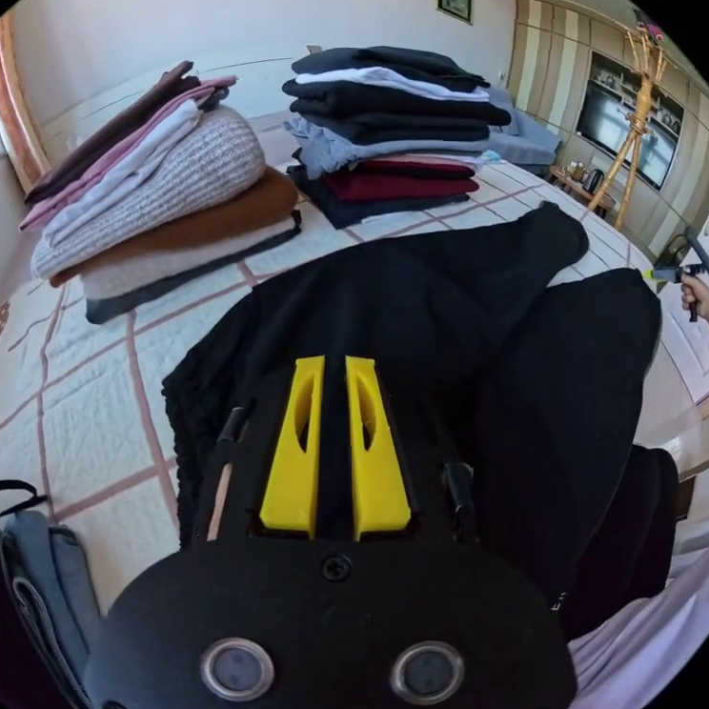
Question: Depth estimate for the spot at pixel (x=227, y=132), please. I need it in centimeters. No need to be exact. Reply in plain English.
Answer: The z-distance from the camera to the spot at pixel (x=227, y=132) is 27cm.

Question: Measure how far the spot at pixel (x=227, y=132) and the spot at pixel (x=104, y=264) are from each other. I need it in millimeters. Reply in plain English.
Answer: The spot at pixel (x=104, y=264) lies at a distance from the spot at pixel (x=227, y=132) of about 273mm.

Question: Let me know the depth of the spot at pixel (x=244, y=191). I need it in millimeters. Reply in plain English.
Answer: The range from the camera to the spot at pixel (x=244, y=191) is 376mm.

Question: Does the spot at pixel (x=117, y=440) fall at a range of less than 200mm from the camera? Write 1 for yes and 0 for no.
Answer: 0

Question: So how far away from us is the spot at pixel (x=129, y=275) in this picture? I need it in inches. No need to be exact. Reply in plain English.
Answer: Relative to the camera, the spot at pixel (x=129, y=275) sits at a depth of 13in.

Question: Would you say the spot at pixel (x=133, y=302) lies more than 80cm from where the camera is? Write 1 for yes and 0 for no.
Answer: 0

